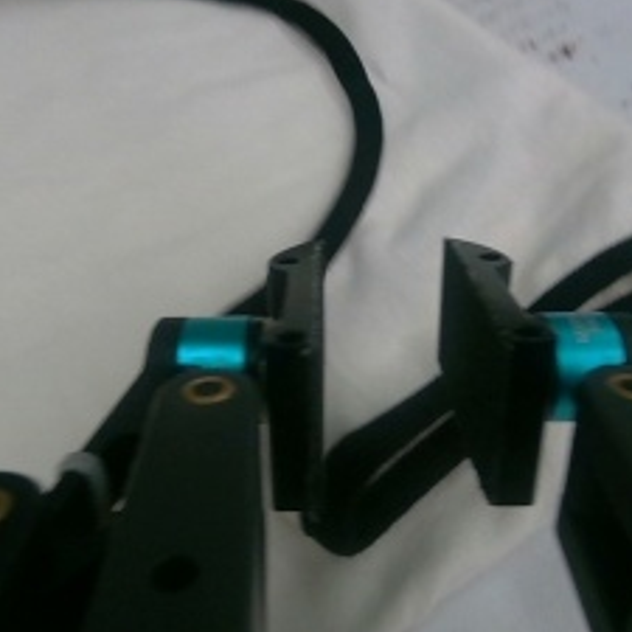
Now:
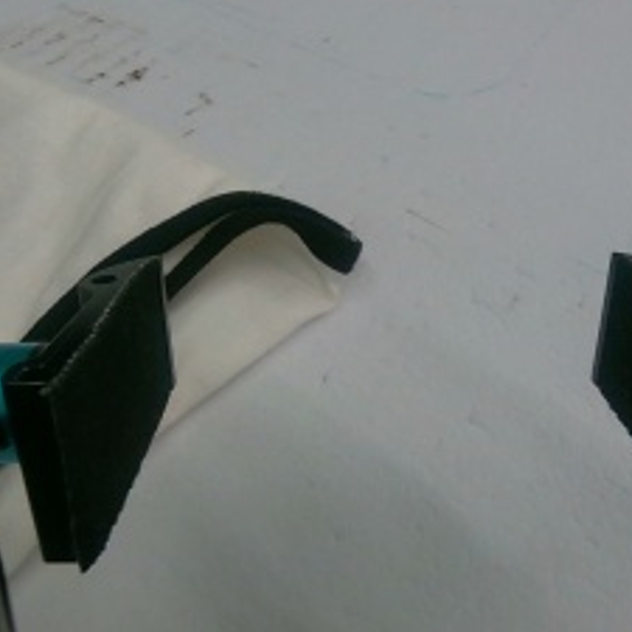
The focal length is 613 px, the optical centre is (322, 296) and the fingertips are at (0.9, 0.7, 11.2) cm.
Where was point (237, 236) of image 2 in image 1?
out of view
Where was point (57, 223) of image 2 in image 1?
[531, 193]
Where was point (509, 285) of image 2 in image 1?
out of view
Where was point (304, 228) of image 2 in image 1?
out of view
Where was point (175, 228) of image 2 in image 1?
out of view
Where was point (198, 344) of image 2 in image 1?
out of view
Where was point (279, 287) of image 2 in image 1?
out of view
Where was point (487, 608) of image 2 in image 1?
out of view
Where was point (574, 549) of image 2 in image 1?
out of view
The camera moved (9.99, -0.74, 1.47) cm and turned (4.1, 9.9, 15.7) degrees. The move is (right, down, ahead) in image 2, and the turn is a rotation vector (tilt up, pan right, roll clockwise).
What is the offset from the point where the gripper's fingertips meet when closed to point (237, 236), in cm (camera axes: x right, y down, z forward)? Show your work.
Match in image 1: out of view, so can't triangulate
Estimated depth ≈ 16.3 cm
Right of the camera = (x − centre x) × depth ÷ focal length = (237 − 322) × 16.3 ÷ 613 = -2.3 cm
Down from the camera = (y − centre y) × depth ÷ focal length = (236 − 296) × 16.3 ÷ 613 = -1.6 cm
From the fingertips = (right, down, depth) − fingertips = (-2.3, -1.6, 16.3) − (0.9, 0.7, 11.2) = (-3.2, -2.3, 5.1) cm
If I closed now, would that point be between the fingertips? no
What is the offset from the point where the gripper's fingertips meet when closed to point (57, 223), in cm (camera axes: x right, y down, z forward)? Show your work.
Match in image 1: (531, 193)
Lens distortion: small
With the camera's turn undone = (531, 193) rotated by (-4.1, -9.9, -15.7) degrees = (390, 204)
Disparity in x = 390 − 57 = 333 px
Pixels from centre = 390 − 322 = 68 px
Depth = (focal length × move right − pixels from centre × move ahead) ÷ disparity = (613 × 9.99 − 68 × 1.47) ÷ 333 = (6123.87 − 99.96) ÷ 333 = 6023.91 ÷ 333 = 18.1 cm
Right of the camera = (x − centre x) × depth ÷ focal length = (57 − 322) × 18.1 ÷ 613 = -7.8 cm
Down from the camera = (y − centre y) × depth ÷ focal length = (223 − 296) × 18.1 ÷ 613 = -2.2 cm
From the fingertips = (right, down, depth) − fingertips = (-7.8, -2.2, 18.1) − (0.9, 0.7, 11.2) = (-8.7, -2.9, 6.9) cm
If I closed now, would that point be between the fingertips? no
